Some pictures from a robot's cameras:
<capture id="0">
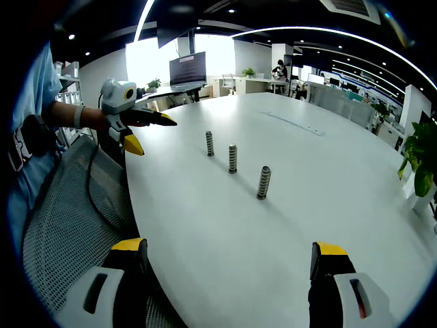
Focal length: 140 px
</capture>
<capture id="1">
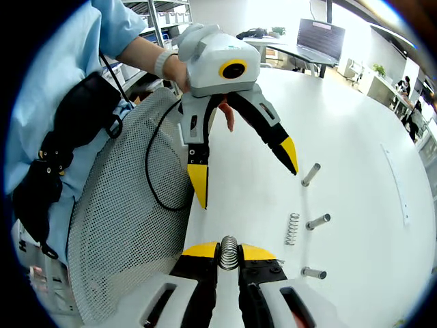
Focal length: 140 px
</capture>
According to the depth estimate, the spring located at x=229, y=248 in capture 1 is 10.0 centimeters from the camera.
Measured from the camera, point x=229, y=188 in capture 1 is 25.4 centimeters away.
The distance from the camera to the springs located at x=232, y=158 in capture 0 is 26.4 centimeters.
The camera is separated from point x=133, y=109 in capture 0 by 22.9 centimeters.
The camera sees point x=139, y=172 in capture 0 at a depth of 29.7 centimeters.
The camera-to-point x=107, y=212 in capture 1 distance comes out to 15.5 centimeters.
